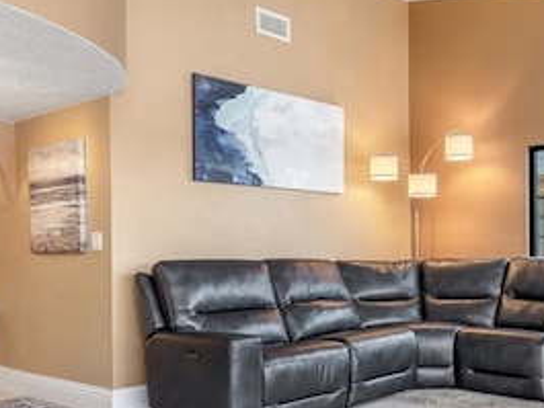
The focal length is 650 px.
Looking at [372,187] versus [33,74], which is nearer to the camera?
[33,74]

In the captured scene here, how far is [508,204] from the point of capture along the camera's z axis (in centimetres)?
585

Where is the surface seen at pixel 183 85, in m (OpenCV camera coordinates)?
(-0.59, -0.83, 4.94)

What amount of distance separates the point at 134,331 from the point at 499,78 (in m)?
3.92

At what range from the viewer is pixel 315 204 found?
18.9ft

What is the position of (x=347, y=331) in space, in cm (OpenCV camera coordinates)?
(58, 97, 483)

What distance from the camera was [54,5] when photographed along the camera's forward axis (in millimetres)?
3453

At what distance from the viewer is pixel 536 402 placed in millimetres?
4127

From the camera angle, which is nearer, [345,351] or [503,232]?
[345,351]

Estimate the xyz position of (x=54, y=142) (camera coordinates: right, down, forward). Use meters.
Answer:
(-1.51, -0.42, 5.16)

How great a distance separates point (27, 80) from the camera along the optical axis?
449 centimetres

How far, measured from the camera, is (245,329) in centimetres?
441

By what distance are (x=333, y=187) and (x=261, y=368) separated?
97.8 inches

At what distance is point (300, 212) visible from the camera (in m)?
5.64

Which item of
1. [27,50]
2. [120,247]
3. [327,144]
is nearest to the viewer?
[27,50]

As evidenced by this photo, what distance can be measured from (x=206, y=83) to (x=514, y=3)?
299cm

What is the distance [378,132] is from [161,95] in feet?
7.74

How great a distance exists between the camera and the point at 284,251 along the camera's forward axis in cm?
550

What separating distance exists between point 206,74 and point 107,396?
237 cm

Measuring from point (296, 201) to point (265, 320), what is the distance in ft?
4.54

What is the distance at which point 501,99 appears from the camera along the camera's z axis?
5928mm

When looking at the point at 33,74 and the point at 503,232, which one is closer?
the point at 33,74

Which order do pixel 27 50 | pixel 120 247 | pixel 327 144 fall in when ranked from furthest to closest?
pixel 327 144 > pixel 120 247 > pixel 27 50
